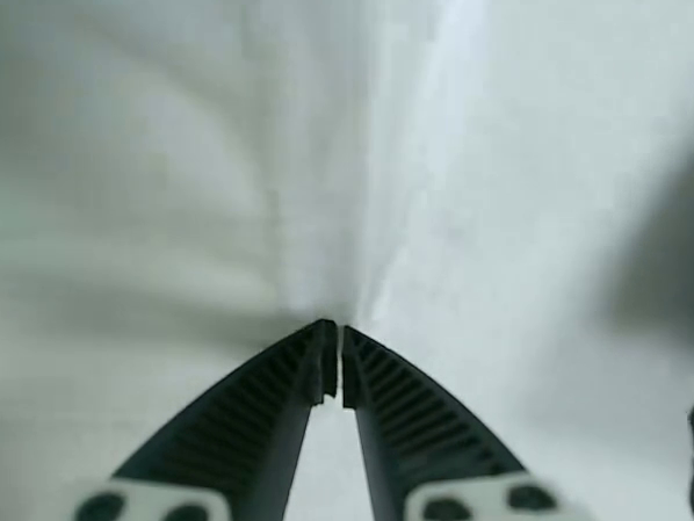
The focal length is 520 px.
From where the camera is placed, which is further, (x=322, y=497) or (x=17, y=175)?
(x=322, y=497)

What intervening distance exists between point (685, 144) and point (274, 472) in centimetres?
10.1

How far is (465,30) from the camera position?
98 mm

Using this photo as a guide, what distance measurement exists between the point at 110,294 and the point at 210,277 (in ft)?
0.085

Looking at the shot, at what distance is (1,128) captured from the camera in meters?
0.113

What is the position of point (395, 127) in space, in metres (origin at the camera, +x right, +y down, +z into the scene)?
(0.010, -0.027, 0.106)

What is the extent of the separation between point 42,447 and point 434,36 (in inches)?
6.13

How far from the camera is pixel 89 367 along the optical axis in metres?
0.142

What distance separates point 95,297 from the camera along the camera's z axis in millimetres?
131

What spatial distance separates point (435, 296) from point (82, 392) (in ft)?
0.327

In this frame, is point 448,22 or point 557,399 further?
point 557,399

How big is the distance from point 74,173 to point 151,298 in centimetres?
3.3

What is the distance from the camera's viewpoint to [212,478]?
83 mm

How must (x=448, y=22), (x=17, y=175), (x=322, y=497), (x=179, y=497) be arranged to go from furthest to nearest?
(x=322, y=497), (x=17, y=175), (x=448, y=22), (x=179, y=497)

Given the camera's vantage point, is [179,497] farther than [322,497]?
No

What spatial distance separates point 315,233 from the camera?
119 mm

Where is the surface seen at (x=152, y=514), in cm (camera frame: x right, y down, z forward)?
(-2.6, 3.4, 7.2)

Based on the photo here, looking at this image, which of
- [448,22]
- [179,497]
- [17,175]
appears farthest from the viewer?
[17,175]

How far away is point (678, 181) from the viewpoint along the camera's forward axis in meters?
0.106

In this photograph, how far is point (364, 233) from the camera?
4.64 inches

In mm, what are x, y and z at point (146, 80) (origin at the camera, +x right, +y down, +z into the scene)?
(-40, -36, 107)

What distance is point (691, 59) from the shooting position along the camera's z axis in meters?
0.096

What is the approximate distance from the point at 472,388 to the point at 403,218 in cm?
5.1
